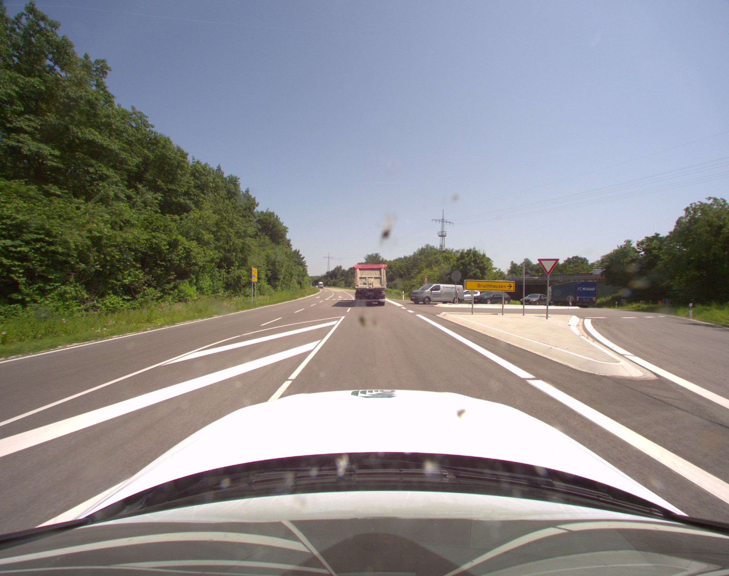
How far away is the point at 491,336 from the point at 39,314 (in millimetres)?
17676

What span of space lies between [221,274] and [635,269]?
68188 millimetres

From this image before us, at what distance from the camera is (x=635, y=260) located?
49.9 meters

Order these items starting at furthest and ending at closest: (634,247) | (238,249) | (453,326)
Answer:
(634,247) → (238,249) → (453,326)

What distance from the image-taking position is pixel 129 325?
12601mm

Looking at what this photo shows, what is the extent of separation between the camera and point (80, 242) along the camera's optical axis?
1232 cm

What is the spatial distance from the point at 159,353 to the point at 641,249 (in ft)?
238

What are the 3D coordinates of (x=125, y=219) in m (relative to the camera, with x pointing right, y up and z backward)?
(-13.07, 3.52, -14.60)

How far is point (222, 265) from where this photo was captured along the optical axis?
1056 inches

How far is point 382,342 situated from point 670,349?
7.32 metres

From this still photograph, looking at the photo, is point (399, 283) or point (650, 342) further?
point (399, 283)

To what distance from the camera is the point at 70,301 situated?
1252 cm

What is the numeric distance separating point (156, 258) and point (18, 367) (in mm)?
13802

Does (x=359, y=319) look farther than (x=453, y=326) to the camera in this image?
Yes

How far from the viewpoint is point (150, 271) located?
17.7 meters

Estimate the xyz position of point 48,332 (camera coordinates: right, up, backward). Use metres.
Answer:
(-11.20, -1.58, -9.51)

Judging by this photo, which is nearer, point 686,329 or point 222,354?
point 222,354

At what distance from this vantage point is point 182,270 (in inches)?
885

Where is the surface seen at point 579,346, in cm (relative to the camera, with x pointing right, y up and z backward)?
(476, -135, -617)

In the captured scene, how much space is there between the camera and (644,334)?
9.28 m

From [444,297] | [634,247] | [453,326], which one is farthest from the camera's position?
[634,247]

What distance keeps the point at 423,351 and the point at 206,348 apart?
561 centimetres

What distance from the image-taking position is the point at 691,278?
104 ft
